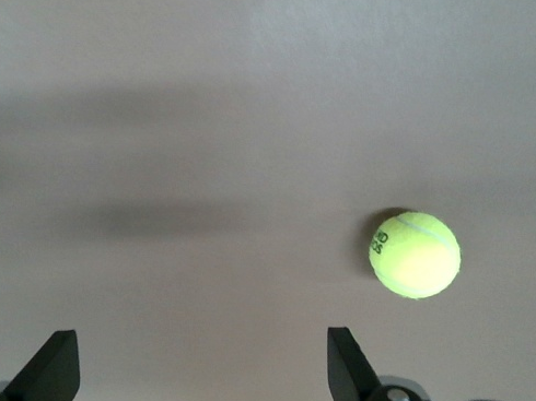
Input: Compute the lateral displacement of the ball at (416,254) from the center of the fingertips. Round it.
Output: right: 15 cm
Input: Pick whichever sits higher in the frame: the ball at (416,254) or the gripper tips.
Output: the ball at (416,254)
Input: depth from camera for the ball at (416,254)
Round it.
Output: approx. 32 cm
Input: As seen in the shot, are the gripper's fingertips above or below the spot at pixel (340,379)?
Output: above
